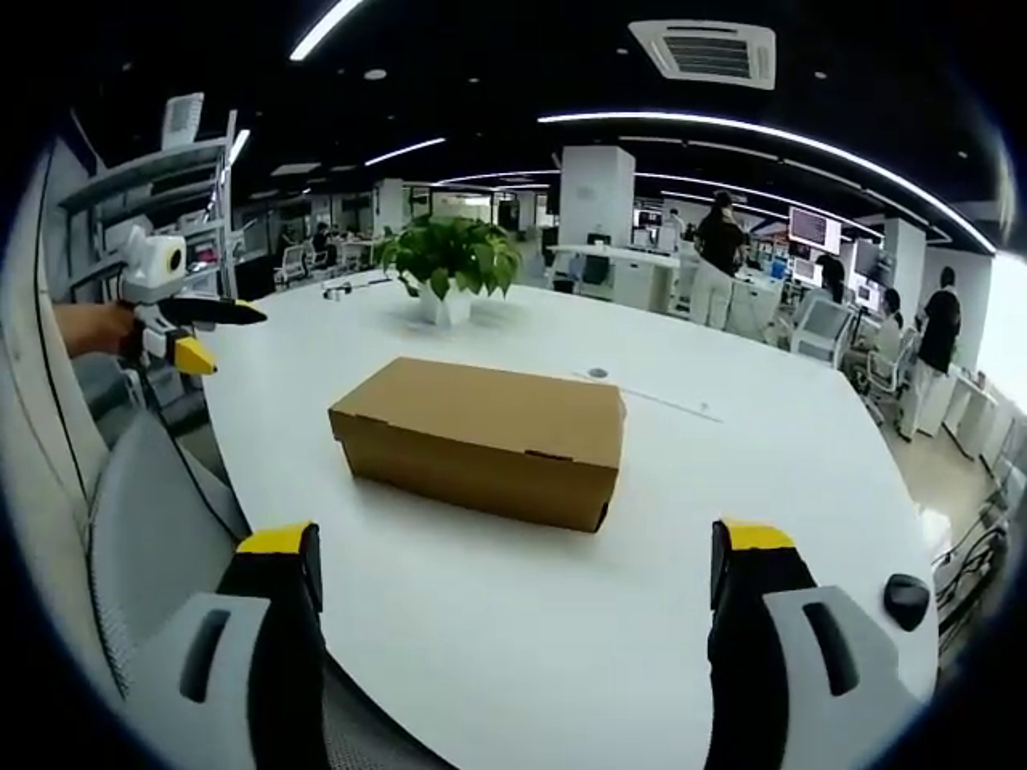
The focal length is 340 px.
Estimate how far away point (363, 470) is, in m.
0.358
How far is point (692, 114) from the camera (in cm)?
251.4
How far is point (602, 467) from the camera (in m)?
0.265
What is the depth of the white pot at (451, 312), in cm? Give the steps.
Physical span ~ 13.9 cm
Edges: (420, 307), (471, 299)
Apparent span = sqrt((471 - 420)**2 + (307 - 299)**2) = 52 px
Distance from the camera = focal length * physical span / apparent span = 340 * 13.9 / 52 = 90.9 cm
